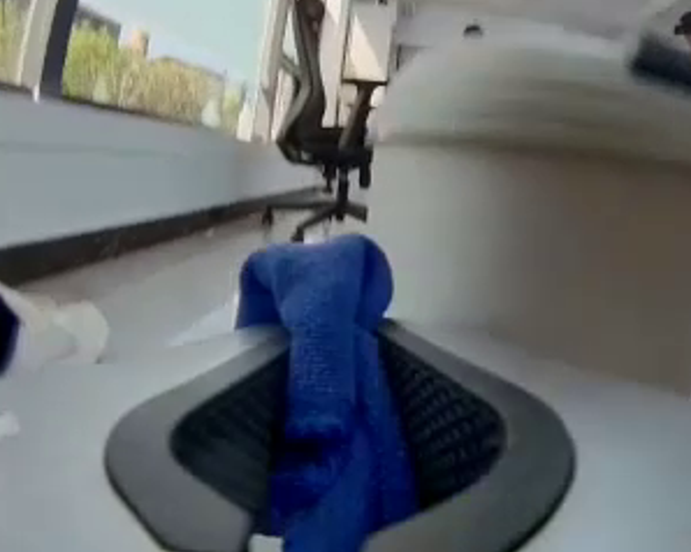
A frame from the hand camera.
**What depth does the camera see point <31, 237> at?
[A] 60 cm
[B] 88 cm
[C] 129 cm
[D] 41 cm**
[A] 60 cm

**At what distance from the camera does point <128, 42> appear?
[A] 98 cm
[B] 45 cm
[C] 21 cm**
[A] 98 cm

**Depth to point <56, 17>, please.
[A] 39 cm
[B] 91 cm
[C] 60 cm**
[C] 60 cm

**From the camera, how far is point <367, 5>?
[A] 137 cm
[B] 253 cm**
[B] 253 cm

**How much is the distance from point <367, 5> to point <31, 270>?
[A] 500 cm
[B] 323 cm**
[B] 323 cm

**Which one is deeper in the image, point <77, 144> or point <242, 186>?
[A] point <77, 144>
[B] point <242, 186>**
[B] point <242, 186>

